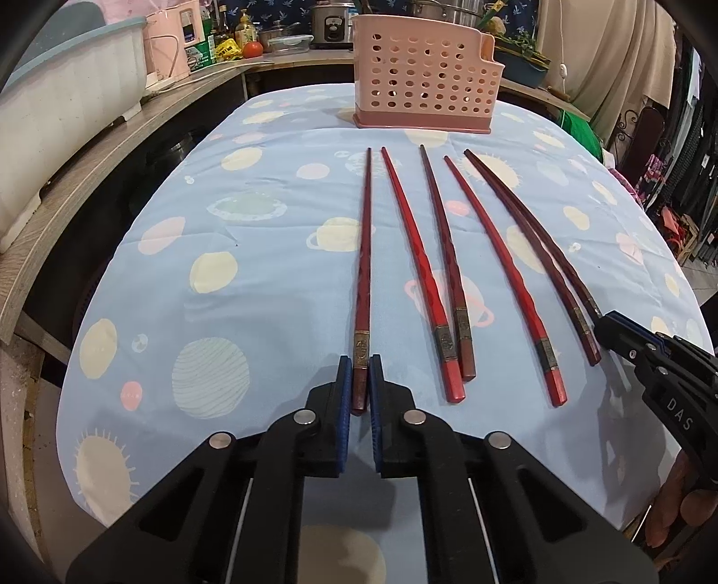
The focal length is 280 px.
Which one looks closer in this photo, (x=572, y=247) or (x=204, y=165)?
(x=572, y=247)

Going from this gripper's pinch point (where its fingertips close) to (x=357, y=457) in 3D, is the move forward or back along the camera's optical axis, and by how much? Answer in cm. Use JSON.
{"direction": "back", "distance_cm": 2.6}

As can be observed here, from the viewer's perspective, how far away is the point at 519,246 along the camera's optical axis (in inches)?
7.01

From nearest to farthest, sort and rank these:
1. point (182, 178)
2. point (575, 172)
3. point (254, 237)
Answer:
point (254, 237) → point (182, 178) → point (575, 172)

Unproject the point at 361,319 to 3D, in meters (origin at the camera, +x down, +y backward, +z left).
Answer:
(0.014, -0.142, -0.001)

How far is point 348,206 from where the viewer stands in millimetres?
197

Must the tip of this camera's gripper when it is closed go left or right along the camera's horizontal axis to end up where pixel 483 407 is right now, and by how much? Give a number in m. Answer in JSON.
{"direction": "right", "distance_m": 0.060}

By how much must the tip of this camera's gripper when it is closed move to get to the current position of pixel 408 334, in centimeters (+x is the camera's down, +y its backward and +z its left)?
(-1.3, -0.9, -2.5)

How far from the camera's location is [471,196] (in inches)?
8.06

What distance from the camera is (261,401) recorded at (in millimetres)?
118

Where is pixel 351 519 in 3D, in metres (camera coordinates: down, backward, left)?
(0.097, -0.087, 0.004)

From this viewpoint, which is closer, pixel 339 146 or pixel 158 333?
pixel 158 333

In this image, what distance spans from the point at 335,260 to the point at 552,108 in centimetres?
108.3

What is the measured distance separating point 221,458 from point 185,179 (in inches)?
11.02

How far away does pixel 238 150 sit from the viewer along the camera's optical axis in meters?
0.259

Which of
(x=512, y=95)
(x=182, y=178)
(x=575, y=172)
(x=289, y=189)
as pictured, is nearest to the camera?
(x=289, y=189)

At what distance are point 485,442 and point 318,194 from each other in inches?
7.78

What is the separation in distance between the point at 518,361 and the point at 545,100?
0.915 metres

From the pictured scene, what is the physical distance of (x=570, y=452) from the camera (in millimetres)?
96

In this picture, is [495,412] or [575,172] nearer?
[495,412]

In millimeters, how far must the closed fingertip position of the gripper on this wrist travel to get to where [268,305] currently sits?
60

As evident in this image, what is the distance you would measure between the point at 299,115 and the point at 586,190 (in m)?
0.392

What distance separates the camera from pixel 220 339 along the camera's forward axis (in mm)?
135

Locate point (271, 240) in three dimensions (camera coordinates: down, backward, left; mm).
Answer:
(-34, -177, 59)

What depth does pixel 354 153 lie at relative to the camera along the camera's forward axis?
246 millimetres

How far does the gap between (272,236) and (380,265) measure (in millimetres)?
77

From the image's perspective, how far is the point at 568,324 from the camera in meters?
0.141
